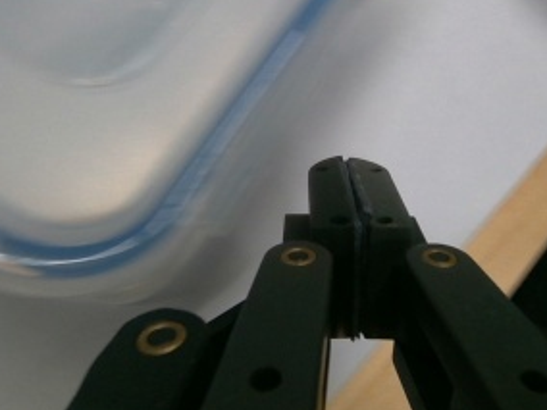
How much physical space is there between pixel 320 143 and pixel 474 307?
0.10 meters

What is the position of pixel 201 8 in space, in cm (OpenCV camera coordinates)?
(-2.7, -7.4, 16.0)

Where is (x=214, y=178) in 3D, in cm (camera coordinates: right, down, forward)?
(-1.8, -0.9, 13.8)

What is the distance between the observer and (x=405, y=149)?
0.16 meters

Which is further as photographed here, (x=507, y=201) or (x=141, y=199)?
(x=507, y=201)

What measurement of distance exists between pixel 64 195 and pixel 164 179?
0.091ft

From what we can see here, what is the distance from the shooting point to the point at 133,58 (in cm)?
14.6

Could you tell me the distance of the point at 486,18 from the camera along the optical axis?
0.645 ft

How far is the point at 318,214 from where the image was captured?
8.9 centimetres

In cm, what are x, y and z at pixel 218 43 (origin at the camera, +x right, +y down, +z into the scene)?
(-2.0, -5.9, 15.6)

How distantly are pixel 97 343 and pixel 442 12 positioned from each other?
0.638 ft

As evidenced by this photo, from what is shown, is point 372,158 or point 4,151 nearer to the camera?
point 4,151

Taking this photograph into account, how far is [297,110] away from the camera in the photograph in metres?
0.15

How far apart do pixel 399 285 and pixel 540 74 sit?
17.4 centimetres

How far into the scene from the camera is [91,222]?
0.12 meters

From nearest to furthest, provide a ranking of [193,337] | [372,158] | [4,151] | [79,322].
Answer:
[193,337] → [79,322] → [4,151] → [372,158]

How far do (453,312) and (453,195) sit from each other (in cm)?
10.5

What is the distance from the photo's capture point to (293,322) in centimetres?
6.2

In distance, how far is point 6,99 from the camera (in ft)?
0.44

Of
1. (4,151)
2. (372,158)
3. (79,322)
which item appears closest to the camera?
(79,322)

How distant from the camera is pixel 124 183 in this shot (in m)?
0.13

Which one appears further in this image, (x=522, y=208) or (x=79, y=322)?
(x=522, y=208)
